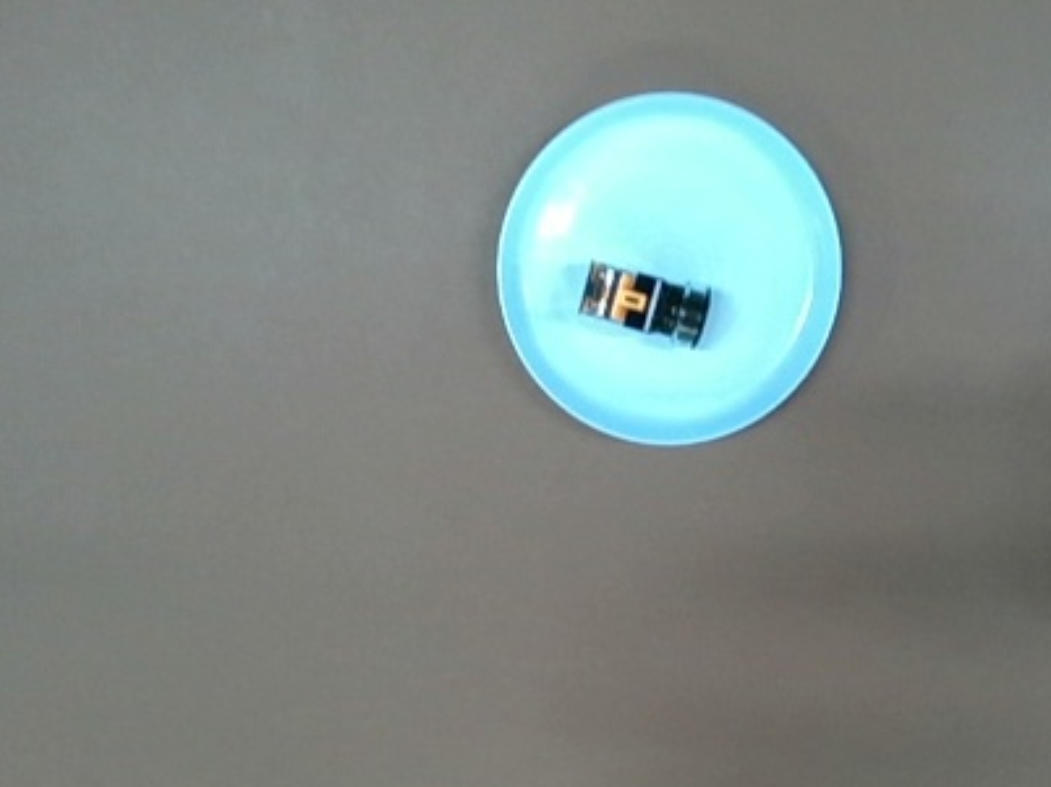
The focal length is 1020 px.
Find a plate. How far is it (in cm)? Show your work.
Position in the image: (678, 166)
Edges: (670, 92), (670, 445)
Span in the image = 445 − 92 = 353 px
Real span ≈ 18.7 cm
Distance = focal length × real span / span in the image = 1020 × 18.7 / 353 = 54.0 cm
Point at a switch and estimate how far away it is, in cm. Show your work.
Position in the image: (649, 307)
Edges: (583, 288), (704, 319)
Span in the image = √((704 − 583)² + (319 − 288)²) = 125 px
Real span ≈ 6.6 cm
Distance = focal length × real span / span in the image = 1020 × 6.6 / 125 = 53.9 cm
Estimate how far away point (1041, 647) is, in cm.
61.0
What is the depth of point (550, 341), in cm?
56.2
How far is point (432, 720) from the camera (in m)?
0.61
